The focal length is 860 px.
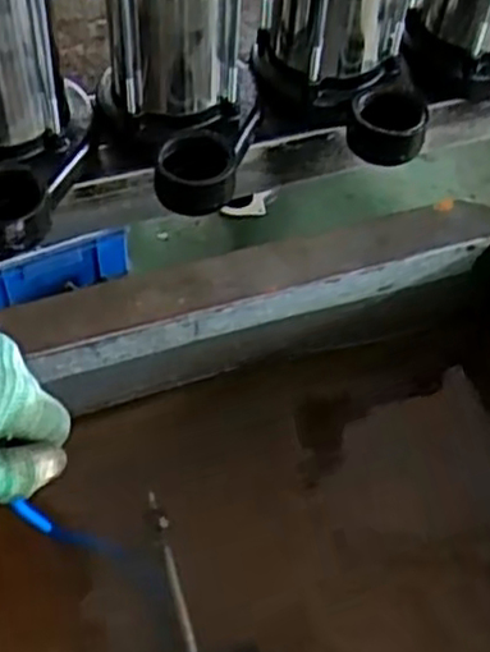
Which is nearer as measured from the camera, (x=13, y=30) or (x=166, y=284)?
(x=13, y=30)

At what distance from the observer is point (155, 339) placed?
565mm

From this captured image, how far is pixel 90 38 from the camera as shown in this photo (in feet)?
2.420

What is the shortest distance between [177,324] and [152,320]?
17 millimetres

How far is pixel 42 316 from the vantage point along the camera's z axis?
544 millimetres

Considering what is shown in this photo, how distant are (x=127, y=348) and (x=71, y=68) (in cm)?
25.9

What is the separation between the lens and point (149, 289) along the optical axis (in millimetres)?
567

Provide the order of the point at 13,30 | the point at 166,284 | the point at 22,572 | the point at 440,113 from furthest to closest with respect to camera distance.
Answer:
the point at 440,113 > the point at 22,572 > the point at 166,284 > the point at 13,30

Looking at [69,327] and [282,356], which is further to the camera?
[282,356]

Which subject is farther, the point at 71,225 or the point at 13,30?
the point at 71,225

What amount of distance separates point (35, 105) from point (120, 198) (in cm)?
10.1

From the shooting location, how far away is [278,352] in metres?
0.637

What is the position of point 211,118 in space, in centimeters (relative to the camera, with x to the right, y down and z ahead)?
(-2.4, -15.1, 61.4)

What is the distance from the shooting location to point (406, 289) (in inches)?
24.67

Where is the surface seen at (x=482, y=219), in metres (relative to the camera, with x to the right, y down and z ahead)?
(0.175, -0.079, 0.632)

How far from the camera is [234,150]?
1.947ft

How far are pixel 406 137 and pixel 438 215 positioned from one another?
6.3 cm

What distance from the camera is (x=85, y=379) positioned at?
57.2 centimetres

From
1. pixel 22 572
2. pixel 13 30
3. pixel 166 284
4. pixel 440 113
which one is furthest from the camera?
pixel 440 113

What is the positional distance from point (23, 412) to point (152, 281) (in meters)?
0.159

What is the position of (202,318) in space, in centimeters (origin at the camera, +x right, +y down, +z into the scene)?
(-2.8, -0.5, 56.6)

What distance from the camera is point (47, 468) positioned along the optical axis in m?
0.452

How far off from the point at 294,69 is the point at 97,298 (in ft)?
0.806
